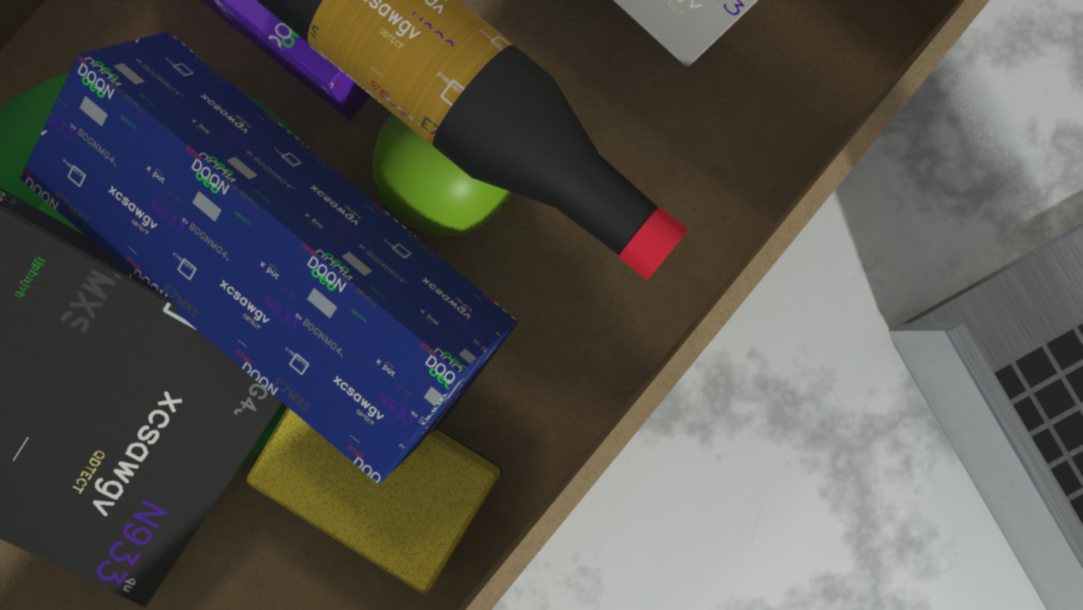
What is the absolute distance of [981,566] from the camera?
2.382 feet

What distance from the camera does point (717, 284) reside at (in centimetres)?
73.9

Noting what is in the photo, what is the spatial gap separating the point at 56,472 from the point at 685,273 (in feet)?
1.093

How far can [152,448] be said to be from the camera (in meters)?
0.671

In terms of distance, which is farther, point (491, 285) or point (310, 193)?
point (491, 285)

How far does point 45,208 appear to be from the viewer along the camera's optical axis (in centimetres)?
73.9

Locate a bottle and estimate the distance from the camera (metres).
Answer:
[484, 111], 0.613 metres

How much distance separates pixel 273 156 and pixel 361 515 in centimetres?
18.0

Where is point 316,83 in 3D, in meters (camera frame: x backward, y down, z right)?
(-0.702, -0.112, -0.114)

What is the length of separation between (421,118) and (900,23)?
0.288 m

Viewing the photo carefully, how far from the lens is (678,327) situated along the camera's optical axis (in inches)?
28.99

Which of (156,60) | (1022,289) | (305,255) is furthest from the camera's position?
(1022,289)

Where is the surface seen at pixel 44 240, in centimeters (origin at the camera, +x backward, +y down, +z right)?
(-63.2, -2.9, -22.7)

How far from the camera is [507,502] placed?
72.7cm

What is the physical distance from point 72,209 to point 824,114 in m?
0.390

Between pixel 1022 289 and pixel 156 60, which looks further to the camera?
pixel 1022 289

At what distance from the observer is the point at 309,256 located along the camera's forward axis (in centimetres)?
61.7

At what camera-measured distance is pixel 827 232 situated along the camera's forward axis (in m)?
0.745

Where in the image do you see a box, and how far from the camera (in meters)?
(264, 248), 0.625 meters
